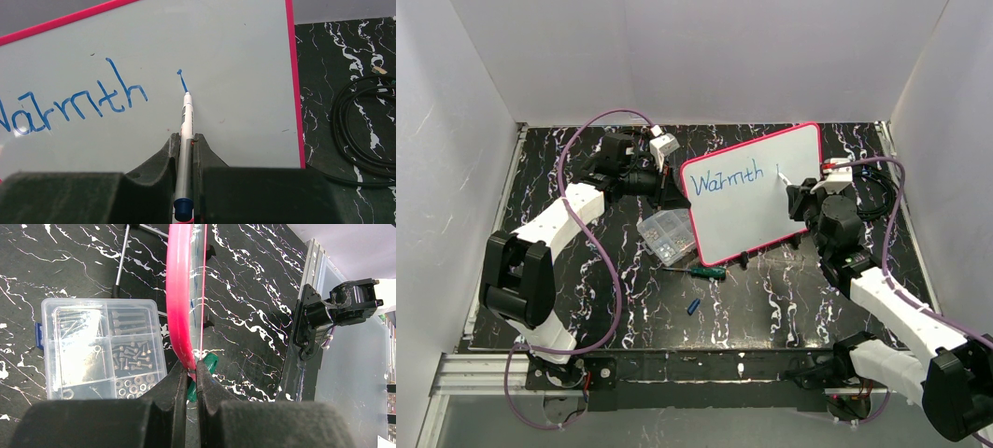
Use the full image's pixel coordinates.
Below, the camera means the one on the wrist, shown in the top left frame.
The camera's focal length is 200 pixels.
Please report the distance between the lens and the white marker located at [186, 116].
Roughly 164 millimetres

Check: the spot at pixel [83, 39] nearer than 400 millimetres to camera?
Yes

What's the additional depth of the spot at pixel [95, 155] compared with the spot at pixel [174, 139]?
Roughly 95 millimetres

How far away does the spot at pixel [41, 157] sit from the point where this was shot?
Roughly 216 millimetres

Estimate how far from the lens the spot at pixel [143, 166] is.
Roughly 86 millimetres

